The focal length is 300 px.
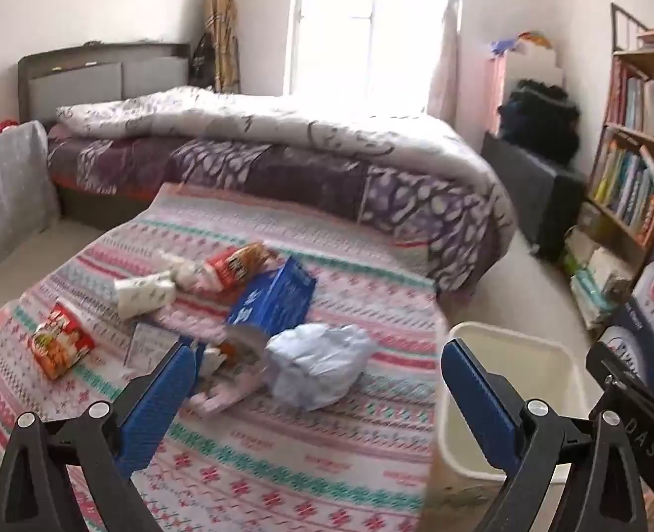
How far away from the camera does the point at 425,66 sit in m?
2.054

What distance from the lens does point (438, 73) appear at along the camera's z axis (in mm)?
1897

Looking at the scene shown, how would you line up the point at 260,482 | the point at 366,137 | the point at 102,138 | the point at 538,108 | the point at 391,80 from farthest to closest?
1. the point at 391,80
2. the point at 538,108
3. the point at 102,138
4. the point at 366,137
5. the point at 260,482

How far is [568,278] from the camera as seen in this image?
2.682 ft

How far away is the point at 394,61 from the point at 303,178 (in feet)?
7.354

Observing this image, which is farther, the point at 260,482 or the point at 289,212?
the point at 289,212

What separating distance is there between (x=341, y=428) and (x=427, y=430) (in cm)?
7.4

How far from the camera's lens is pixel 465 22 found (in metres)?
1.625

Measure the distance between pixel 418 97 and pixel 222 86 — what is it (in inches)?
65.42

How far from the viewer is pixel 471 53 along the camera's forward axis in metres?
1.770

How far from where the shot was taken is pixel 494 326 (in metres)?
0.669

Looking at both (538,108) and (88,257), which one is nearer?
(88,257)

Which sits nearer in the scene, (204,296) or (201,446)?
(201,446)

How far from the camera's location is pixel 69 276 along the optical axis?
35.8 cm

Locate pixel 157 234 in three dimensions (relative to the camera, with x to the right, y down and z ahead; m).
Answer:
(-0.288, -0.053, 0.459)

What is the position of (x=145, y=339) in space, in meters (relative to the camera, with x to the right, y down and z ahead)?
(-0.200, 0.082, 0.288)

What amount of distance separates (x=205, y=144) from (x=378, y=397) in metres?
0.713

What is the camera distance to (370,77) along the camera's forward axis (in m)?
2.257

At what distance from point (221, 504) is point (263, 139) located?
697 millimetres

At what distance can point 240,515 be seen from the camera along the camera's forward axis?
0.161 metres

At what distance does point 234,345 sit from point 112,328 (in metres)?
0.164

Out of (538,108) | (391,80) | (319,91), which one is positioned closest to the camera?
(538,108)

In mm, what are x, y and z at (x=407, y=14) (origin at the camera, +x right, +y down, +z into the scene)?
(683, -2071, 1810)
